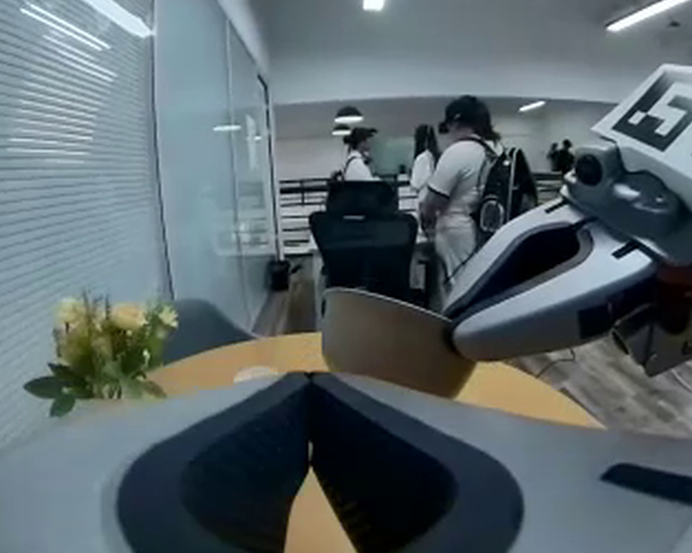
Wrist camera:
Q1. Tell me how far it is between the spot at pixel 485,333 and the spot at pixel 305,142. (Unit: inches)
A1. Roughly 194.5 inches in a straight line.

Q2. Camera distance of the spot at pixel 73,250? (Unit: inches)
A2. The depth is 26.9 inches.

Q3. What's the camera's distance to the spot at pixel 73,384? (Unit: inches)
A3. Roughly 12.7 inches.

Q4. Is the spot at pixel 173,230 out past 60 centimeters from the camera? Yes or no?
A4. yes

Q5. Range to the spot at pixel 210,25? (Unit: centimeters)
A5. Looks like 153.6 centimeters.

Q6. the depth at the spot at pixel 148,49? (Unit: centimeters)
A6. It's 92.8 centimeters away.

